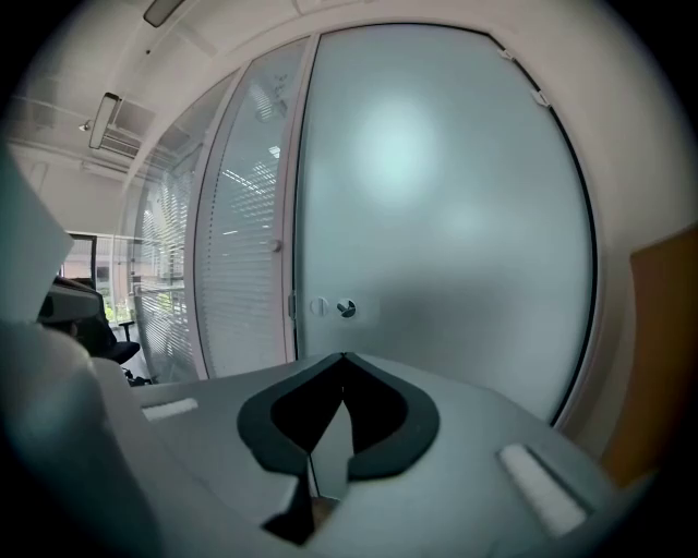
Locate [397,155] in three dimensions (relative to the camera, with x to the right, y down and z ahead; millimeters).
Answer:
(111, -263, 309)

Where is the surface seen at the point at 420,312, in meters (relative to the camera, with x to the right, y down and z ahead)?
(0.147, 0.077, 0.310)

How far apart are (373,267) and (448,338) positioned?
21.7 cm

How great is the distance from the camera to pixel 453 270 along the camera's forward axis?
29.2cm

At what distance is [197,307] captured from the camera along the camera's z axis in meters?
0.467

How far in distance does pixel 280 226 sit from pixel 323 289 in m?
0.178

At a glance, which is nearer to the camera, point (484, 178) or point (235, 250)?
point (484, 178)

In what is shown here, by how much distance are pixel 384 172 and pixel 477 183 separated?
203 millimetres

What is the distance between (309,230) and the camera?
0.368 meters

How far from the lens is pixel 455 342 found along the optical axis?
29.2 centimetres

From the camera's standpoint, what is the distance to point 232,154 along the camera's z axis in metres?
0.421

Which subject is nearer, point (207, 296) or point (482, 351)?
point (482, 351)

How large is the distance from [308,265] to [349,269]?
0.325 feet

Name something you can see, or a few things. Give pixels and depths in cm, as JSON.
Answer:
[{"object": "lock fittings", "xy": [347, 310], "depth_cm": 34.8}]

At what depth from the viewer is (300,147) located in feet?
1.224

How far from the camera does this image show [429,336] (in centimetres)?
30.6

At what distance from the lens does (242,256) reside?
408 millimetres
